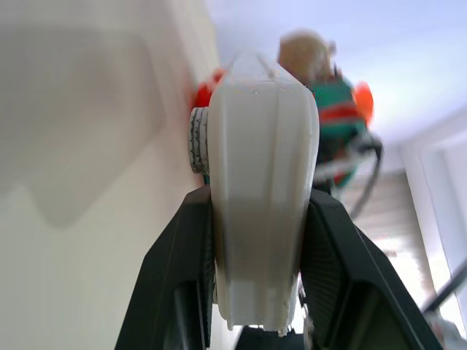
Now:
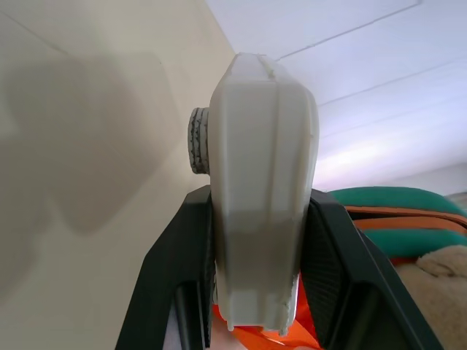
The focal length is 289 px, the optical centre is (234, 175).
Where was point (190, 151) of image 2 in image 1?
on the gripper
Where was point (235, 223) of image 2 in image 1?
moved
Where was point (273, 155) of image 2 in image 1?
moved
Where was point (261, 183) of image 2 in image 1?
moved
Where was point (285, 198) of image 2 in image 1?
moved
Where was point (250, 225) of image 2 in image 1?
moved
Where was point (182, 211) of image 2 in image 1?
on the gripper
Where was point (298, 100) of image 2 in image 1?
moved
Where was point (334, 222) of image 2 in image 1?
on the gripper
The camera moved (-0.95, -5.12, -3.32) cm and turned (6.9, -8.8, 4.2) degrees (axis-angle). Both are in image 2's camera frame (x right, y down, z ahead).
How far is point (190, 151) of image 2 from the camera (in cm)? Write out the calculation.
Same point in image 1: it moves with the camera, so can't triangulate
Estimated depth ~ 8.5 cm
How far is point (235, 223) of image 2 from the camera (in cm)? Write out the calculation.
Same point in image 1: it moved, so can't triangulate
Estimated depth ~ 7.4 cm
